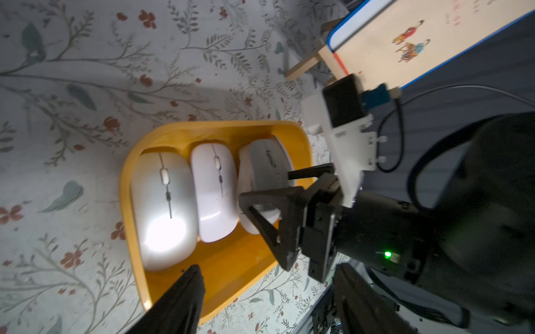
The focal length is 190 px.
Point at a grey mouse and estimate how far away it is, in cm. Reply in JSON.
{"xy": [164, 202], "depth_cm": 17.2}
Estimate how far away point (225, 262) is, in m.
0.23
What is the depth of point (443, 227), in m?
0.11
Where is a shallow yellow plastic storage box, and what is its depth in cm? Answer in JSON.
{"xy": [235, 260], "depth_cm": 23.2}
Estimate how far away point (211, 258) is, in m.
0.23
